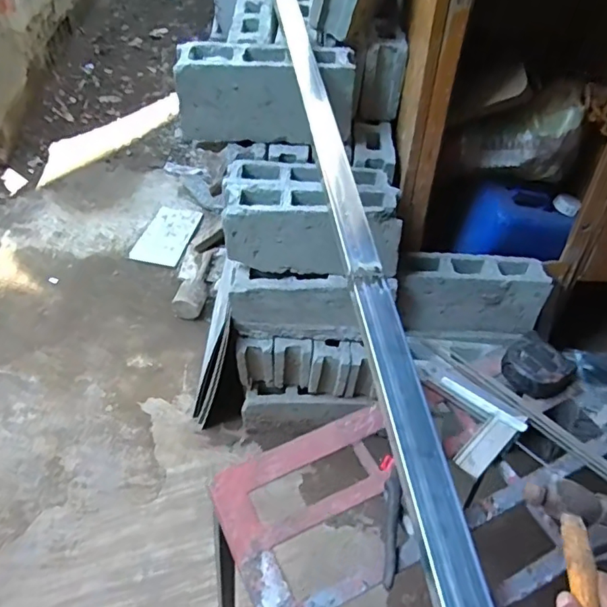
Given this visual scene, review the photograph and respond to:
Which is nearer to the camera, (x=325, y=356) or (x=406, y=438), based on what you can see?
(x=406, y=438)

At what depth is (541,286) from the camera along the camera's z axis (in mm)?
1297

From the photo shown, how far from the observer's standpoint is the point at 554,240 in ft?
4.59

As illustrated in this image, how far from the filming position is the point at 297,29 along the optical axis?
1.18m

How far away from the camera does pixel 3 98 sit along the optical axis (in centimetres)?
246.3

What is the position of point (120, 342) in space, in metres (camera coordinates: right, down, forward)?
(-0.646, 0.139, 1.875)

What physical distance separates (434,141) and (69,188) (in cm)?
186.2

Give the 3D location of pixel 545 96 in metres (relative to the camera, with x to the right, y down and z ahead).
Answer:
(0.587, -0.501, 1.286)

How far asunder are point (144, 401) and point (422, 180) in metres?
1.11

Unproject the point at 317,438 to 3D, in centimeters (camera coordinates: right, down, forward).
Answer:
(1.8, 17.3, 67.9)

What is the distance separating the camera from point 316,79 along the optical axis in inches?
41.66

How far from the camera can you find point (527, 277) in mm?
1303

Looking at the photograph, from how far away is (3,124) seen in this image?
2471 millimetres

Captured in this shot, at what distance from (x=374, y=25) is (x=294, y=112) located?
0.31m

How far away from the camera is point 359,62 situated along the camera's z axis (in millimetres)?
1263

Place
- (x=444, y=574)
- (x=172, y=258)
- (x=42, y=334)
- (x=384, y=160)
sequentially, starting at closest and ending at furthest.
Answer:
(x=444, y=574) < (x=384, y=160) < (x=42, y=334) < (x=172, y=258)

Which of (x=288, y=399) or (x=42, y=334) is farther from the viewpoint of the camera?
(x=42, y=334)

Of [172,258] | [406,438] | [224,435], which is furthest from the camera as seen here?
[172,258]

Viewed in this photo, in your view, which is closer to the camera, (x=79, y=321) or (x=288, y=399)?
(x=288, y=399)

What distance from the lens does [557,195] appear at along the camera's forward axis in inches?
56.66

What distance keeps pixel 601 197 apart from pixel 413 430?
3.148 feet

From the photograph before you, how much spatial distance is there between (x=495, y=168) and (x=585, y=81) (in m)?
0.29

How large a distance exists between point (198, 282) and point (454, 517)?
155.4 cm
